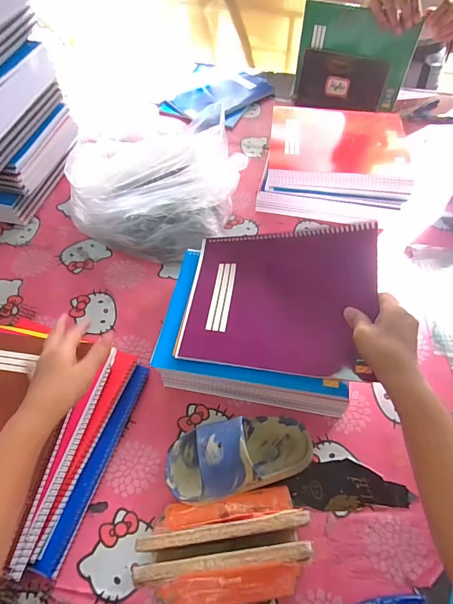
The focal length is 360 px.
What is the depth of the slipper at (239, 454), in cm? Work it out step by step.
Edges: (165, 471), (311, 439)
Physical size across the line of sight ~ 17.9 cm
Size in pixels = sqrt((311 - 165)**2 + (471 - 439)**2) = 149 px
Depth = focal length * physical size / size in pixels = 360 * 17.9 / 149 = 43.2 cm
